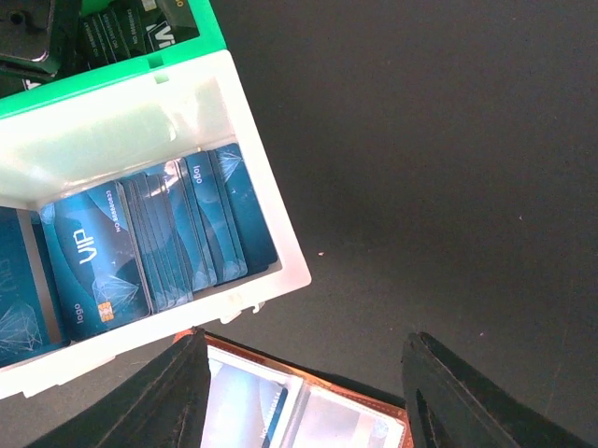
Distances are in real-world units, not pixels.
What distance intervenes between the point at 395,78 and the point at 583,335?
0.216 m

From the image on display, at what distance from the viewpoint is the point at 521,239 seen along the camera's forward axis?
24.8 centimetres

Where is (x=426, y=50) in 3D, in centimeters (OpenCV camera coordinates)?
(9.7, -13.0, 26.9)

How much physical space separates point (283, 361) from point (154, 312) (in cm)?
8.6

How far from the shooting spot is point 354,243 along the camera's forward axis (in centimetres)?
24.6

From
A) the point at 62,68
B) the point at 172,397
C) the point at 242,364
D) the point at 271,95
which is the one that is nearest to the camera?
the point at 172,397

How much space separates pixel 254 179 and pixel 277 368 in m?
0.126

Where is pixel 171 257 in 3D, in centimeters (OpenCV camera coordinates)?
(-7.7, 2.0, 22.6)

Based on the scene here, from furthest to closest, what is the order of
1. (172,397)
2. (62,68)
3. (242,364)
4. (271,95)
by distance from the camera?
(271,95), (242,364), (62,68), (172,397)

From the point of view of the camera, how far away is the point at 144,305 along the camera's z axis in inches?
8.64

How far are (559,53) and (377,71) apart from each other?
140 millimetres

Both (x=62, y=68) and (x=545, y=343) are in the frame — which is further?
(x=545, y=343)

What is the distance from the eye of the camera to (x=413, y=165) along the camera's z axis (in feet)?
0.836

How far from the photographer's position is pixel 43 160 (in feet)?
0.643

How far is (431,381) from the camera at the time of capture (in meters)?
0.078

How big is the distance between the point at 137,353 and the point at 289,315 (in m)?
0.100

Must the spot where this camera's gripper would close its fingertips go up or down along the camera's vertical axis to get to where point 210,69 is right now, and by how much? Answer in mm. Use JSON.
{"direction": "up", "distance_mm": 109}

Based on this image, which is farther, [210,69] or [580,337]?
[580,337]

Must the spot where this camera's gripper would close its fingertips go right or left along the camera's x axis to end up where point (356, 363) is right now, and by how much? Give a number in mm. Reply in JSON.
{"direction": "right", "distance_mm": 36}

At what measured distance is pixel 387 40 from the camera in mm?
270

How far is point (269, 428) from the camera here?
215mm

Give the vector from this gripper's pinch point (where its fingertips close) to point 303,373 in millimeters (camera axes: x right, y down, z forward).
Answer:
(2, 60, 133)

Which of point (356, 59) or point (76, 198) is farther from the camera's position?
point (356, 59)

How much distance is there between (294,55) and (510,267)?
8.36 inches

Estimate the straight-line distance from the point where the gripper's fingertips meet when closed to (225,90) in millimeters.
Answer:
132

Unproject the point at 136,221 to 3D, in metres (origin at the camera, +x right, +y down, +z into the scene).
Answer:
(-0.099, -0.002, 0.228)

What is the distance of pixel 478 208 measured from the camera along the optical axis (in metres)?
0.251
